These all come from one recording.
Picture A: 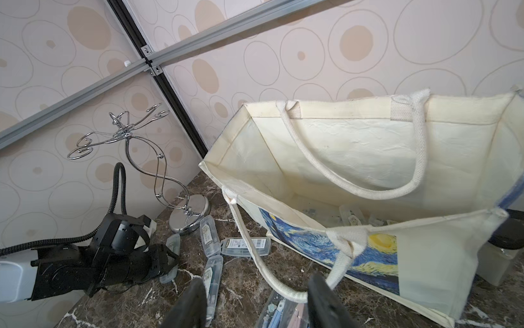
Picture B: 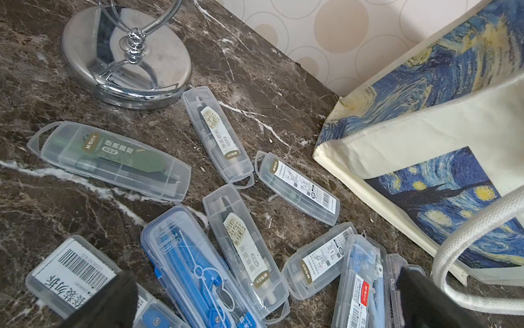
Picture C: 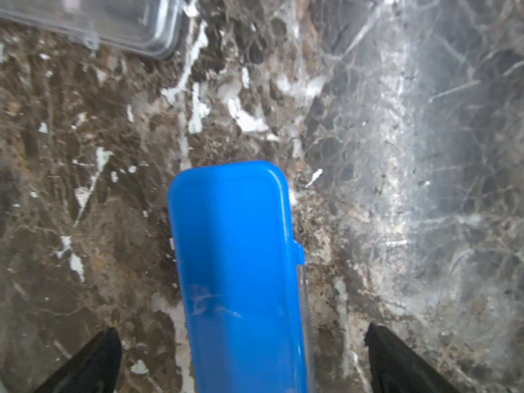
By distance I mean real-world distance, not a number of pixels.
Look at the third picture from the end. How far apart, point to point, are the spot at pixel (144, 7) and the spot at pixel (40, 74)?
0.320 m
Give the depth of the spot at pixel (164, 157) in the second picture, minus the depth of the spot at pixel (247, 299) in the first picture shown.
-0.175 m
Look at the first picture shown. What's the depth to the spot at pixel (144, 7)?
0.612 m
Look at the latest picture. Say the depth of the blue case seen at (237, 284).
0.100 m
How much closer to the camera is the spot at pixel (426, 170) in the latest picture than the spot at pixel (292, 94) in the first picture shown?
0.434 m
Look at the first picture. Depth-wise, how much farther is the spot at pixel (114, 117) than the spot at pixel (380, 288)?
0.263 m
